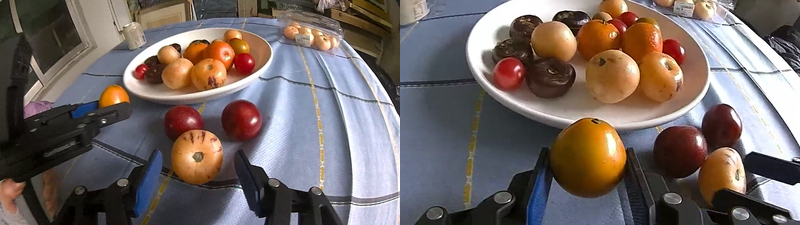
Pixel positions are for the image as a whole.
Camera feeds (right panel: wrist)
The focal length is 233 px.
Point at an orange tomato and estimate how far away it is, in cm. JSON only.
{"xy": [588, 157], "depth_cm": 9.9}
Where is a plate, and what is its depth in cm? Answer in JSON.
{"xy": [695, 98], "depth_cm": 17.8}
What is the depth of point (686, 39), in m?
0.269
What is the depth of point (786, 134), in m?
0.212
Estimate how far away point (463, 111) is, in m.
0.186
